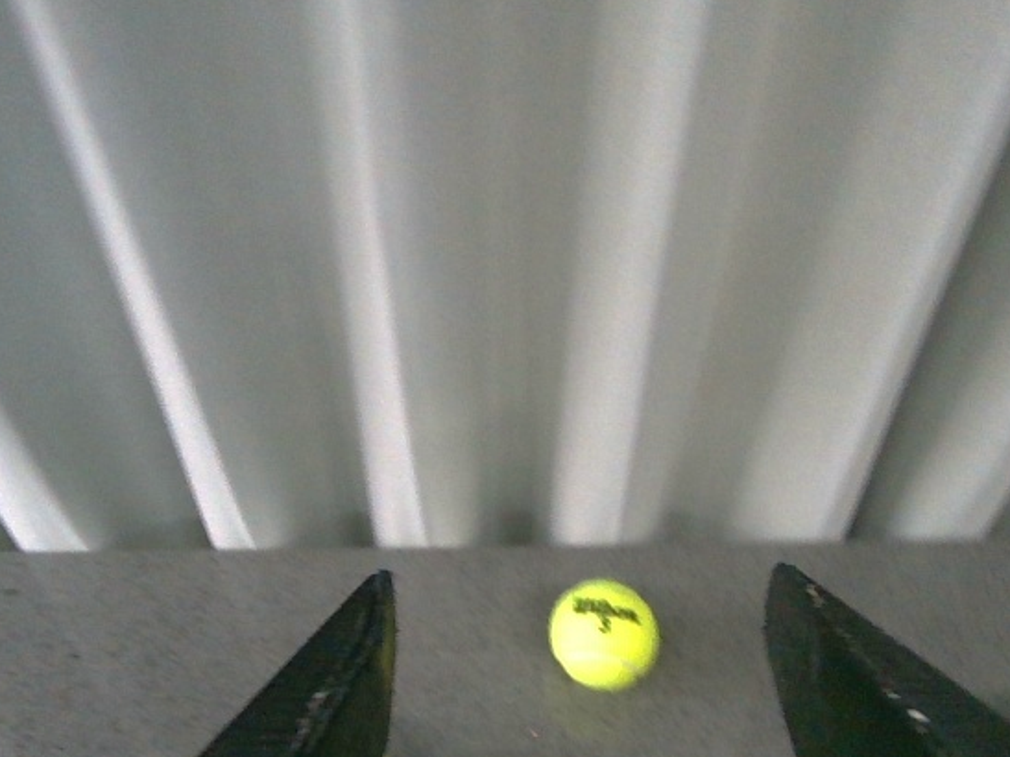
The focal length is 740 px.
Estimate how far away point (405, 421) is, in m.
0.498
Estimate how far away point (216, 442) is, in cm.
50.8
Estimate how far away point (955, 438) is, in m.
0.535
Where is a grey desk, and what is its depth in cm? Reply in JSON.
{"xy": [96, 654], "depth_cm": 50.0}
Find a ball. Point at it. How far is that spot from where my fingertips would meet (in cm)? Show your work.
Where the fingertips would meet: at (566, 596), depth ≈ 10.2 cm
Ball: at (604, 634), depth ≈ 46.3 cm
Ahead = object depth - fingertip depth = 46.3 - 10.2 = 36.1 cm
Right of the fingertips ≈ 5.6 cm
Down from the fingertips ≈ 10.0 cm
Distance = sqrt(ahead^2 + right^2 + down^2) = sqrt(36.1^2 + 5.6^2 + 10.0^2) = 37.9 cm
